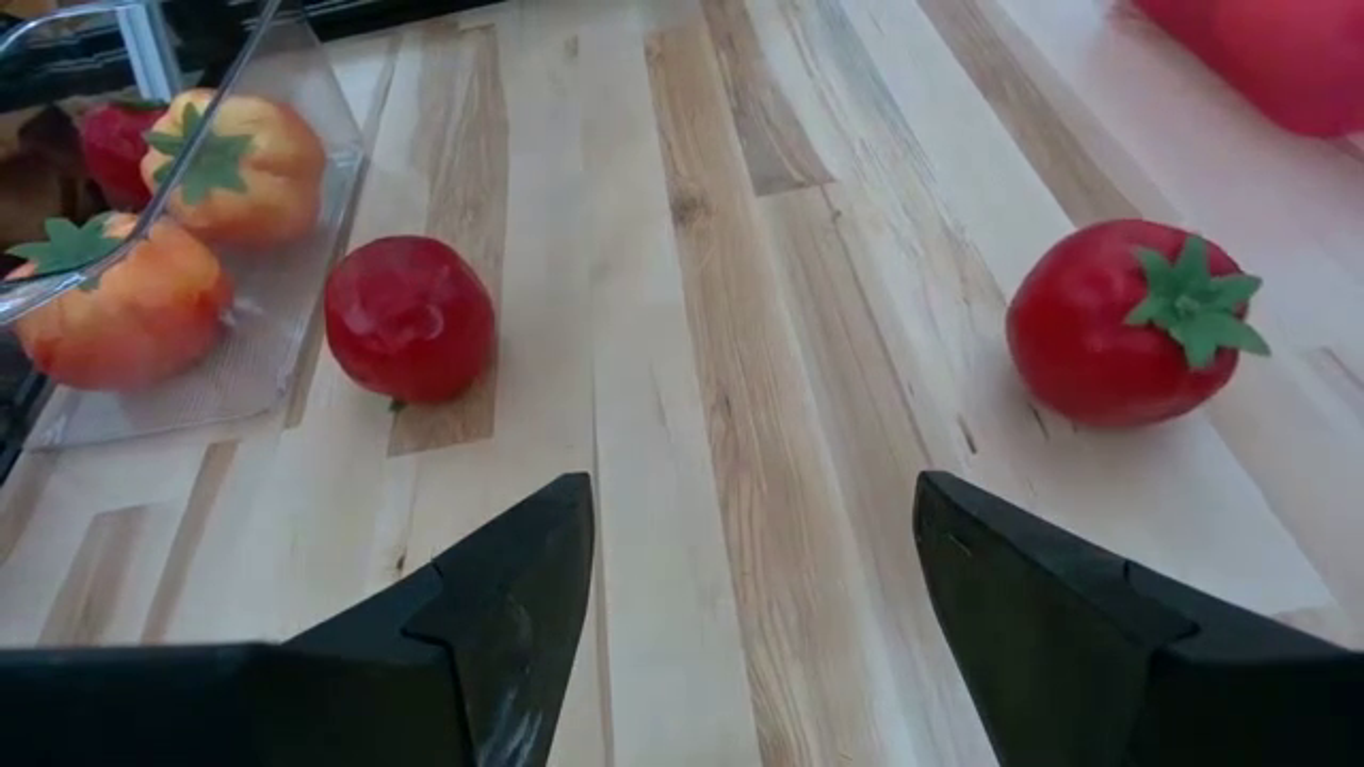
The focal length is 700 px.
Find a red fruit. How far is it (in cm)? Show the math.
Position in the image: (1130, 333)
Edge pixels: (1122, 222), (1148, 423)
Span in pixels = sqrt((1148 - 1122)^2 + (423 - 222)^2) = 203 px
Physical span ≈ 6.5 cm
Distance = focal length * physical span / span in pixels = 700 * 6.5 / 203 = 22.4 cm
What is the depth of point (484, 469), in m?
0.281
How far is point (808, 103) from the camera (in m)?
0.393
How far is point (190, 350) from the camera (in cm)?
32.2
